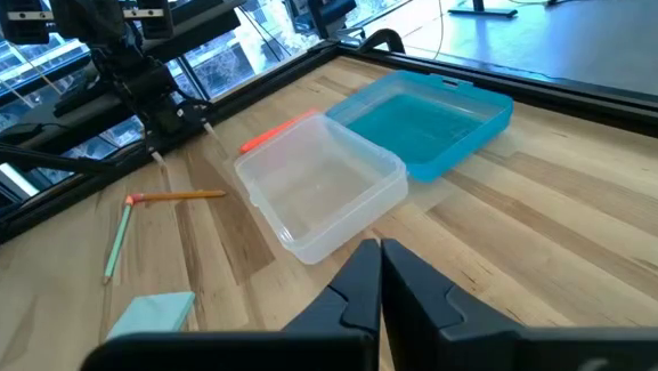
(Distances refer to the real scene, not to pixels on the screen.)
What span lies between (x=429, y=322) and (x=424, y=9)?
14.448ft

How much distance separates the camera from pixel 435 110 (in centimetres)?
45.9

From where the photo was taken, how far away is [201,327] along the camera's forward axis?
0.331 metres

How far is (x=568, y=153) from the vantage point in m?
0.324

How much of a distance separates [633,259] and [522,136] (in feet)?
0.539

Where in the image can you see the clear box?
[317, 190]

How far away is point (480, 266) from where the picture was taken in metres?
0.273

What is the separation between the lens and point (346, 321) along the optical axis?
0.060m

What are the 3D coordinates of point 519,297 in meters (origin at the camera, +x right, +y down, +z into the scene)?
(0.130, 0.076, 0.244)

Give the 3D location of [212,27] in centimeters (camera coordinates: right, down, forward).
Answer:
(-32.6, -44.3, 105.9)

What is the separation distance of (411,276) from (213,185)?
0.491 m

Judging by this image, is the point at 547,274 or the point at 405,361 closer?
the point at 405,361

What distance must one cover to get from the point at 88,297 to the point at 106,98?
0.791 meters

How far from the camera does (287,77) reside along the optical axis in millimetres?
779

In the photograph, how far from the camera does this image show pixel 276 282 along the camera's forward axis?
0.340 metres

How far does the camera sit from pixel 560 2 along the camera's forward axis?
2.866m

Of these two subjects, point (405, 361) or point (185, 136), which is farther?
point (185, 136)

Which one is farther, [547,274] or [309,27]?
[309,27]
